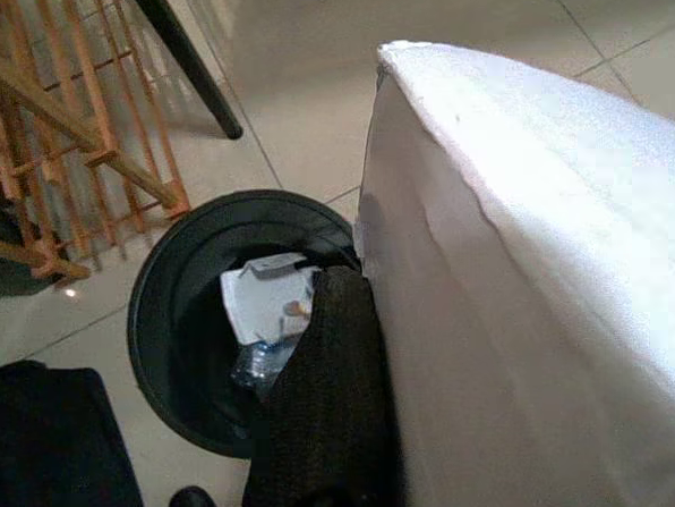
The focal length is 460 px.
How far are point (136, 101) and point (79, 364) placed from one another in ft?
1.329

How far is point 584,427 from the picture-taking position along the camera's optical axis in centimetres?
4.9

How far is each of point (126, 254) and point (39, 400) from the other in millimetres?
225

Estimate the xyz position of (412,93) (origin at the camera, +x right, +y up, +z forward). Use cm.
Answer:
(1.2, 2.6, 7.3)

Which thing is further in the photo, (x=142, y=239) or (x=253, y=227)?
(x=142, y=239)

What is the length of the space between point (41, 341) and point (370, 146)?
74.5cm

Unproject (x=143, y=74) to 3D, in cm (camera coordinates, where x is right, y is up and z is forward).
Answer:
(-30.1, 27.7, 70.6)

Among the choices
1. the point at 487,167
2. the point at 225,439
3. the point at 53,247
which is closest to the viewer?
the point at 487,167

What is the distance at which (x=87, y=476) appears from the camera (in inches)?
21.42

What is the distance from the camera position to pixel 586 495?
0.160 feet

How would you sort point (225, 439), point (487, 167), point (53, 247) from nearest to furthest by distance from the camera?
point (487, 167) → point (225, 439) → point (53, 247)

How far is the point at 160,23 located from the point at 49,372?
44.8 cm

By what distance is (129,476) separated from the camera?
61.0cm

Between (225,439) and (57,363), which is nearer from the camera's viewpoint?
(225,439)

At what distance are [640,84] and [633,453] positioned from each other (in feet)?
2.563

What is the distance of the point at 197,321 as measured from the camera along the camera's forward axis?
20.31 inches

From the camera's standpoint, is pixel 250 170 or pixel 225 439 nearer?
pixel 225 439

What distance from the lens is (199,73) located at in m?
0.559

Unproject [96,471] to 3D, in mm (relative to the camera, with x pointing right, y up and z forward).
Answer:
(-295, -267, 561)

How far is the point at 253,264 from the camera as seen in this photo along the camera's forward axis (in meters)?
0.548

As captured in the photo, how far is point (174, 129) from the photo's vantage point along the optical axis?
2.350 ft

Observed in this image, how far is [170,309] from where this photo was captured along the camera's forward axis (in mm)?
474

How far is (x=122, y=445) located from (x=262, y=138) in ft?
1.566
